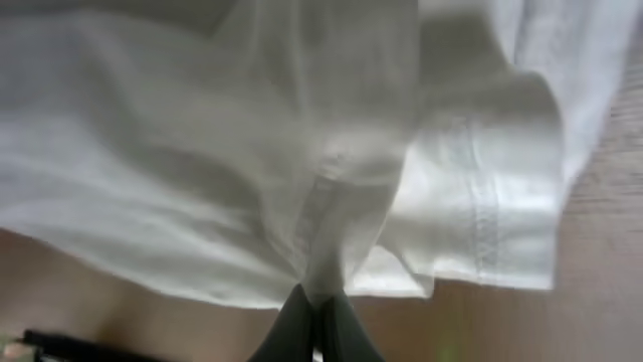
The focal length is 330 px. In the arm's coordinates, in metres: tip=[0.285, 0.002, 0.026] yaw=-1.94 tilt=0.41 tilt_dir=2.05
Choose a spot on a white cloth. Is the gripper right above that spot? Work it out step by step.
White cloth: at (409, 164)
Where the gripper would land: (346, 209)
Gap right in the image ≈ 0.018 m
Gap up in the image ≈ 0.020 m
Image right, in the arm's axes = (cos(yaw), sin(yaw)) = (cos(-1.94), sin(-1.94)) = (-0.361, -0.933)
Image up, in the arm's axes = (-sin(yaw), cos(yaw)) = (0.933, -0.361)
Move = gap right × image right + gap up × image up = 0.018 × (-0.361, -0.933) + 0.020 × (0.933, -0.361) = (0.012, -0.024) m
New position = tip + move = (0.285, 0.002) + (0.012, -0.024) = (0.297, -0.022) m
Length of the move = √(0.012² + (-0.024)²) = 0.027 m
Lined up (within 0.02 m)? 0.027 ≥ 0.02, so no
